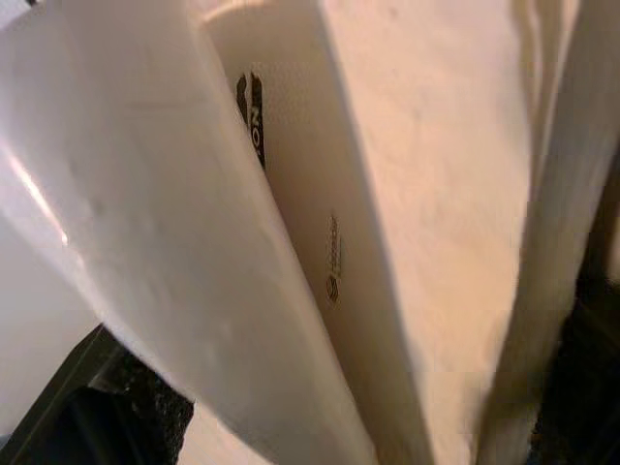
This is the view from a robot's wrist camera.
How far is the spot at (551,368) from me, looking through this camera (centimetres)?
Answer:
6.4 cm.
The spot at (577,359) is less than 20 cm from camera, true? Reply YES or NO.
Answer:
YES.
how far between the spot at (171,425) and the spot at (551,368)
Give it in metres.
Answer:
0.067 m.
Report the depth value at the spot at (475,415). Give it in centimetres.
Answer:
7.7 cm.
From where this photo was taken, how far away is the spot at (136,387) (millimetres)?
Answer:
64 mm.
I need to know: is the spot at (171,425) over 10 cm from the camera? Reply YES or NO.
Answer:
NO.
